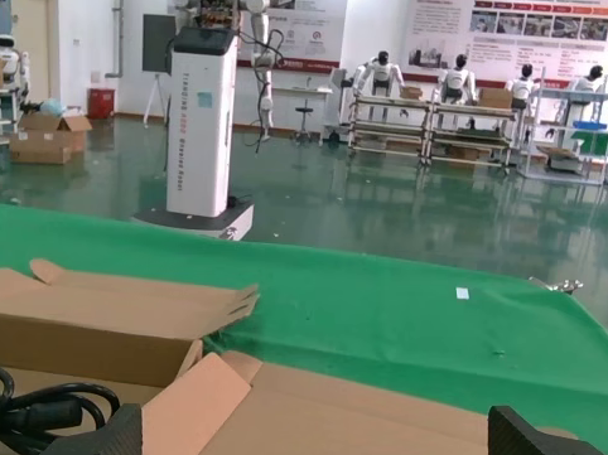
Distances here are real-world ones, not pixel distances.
[INFO] d(pixel <236, 347>, pixel <153, 127>): 6.5 m
[INFO] range pixel <607, 91> to pixel <584, 432>: 6.5 m
[INFO] range to pixel <263, 265>: 0.7 m
[INFO] pixel <584, 432> observed depth: 0.5 m
